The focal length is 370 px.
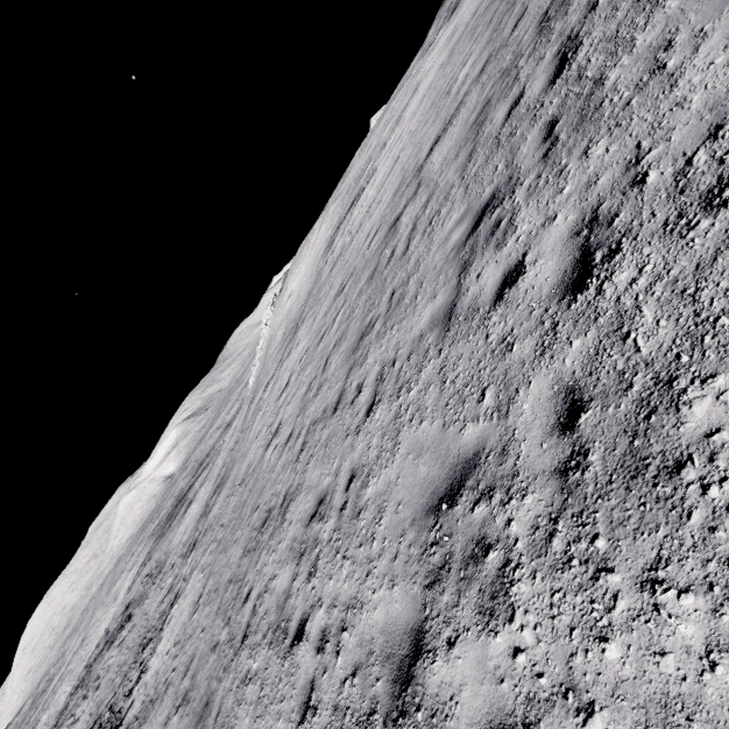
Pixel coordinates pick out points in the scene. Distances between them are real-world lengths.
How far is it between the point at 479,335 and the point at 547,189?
191cm

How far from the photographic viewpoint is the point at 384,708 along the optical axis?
339cm

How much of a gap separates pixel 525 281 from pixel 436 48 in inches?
1182

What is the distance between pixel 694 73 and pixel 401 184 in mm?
10417

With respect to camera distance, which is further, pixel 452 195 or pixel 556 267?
pixel 452 195

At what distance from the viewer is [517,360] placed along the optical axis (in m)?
3.70

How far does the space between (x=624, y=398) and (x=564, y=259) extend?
1721mm

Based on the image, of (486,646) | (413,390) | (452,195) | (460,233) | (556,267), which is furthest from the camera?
(452,195)

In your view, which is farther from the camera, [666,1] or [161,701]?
[161,701]

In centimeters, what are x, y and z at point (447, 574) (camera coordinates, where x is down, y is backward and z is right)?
(191, -337, 76)

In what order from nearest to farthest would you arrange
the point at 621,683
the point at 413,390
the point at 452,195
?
1. the point at 621,683
2. the point at 413,390
3. the point at 452,195

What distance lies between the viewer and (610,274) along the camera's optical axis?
3101 mm

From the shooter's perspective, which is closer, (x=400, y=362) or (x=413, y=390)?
(x=413, y=390)

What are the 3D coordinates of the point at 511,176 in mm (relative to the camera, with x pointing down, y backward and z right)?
(-2736, -5448, 2143)

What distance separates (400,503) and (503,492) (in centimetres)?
170

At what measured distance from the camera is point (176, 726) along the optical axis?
33.0 ft

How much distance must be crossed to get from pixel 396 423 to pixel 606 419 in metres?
3.22

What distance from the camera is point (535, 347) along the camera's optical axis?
11.7ft

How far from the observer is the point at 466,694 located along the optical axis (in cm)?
271

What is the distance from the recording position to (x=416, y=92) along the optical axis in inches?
878

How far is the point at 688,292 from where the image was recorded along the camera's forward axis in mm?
2456

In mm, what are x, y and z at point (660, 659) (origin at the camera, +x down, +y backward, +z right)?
(1464, -1835, 1470)

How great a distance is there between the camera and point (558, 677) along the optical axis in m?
2.21
